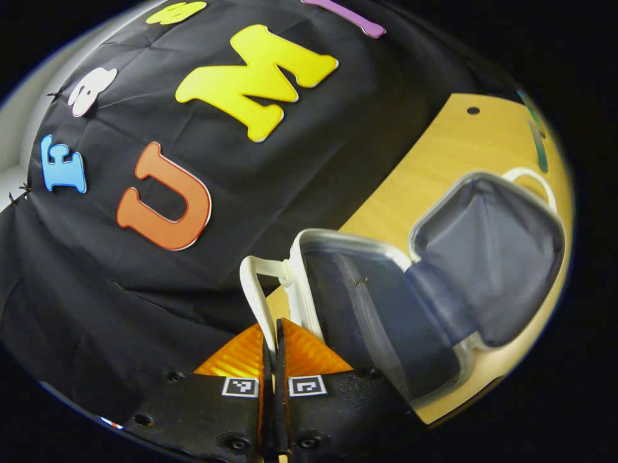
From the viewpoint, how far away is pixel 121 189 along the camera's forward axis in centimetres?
38.3

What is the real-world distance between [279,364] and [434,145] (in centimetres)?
63.8

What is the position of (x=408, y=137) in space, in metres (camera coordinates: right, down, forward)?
(0.290, -0.293, 0.467)

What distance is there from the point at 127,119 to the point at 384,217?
74.2cm

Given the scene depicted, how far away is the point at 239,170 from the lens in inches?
17.14

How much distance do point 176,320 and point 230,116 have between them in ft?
2.316

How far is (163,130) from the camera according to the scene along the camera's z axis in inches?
13.60

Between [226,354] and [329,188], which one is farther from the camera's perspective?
[329,188]

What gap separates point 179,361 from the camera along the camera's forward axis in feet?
1.376

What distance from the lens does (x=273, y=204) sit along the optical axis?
492mm

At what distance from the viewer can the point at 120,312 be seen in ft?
1.286

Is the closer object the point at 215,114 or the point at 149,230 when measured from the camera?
the point at 215,114

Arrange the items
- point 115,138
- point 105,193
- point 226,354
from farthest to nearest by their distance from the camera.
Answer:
point 105,193 > point 115,138 > point 226,354

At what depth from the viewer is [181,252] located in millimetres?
509

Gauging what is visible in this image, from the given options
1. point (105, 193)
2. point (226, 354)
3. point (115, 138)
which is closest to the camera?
point (226, 354)

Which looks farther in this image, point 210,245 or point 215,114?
point 210,245

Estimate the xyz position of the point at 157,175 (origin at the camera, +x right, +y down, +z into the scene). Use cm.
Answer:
(-37.7, -16.8, 39.6)

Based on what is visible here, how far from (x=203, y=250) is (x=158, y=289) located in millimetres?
244

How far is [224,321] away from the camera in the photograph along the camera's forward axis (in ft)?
2.078

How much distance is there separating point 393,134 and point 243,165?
39.9cm

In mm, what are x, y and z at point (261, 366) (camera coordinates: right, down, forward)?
(-21, 78, 80)

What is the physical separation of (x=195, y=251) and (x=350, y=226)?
0.448 m

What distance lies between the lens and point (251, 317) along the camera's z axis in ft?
2.203
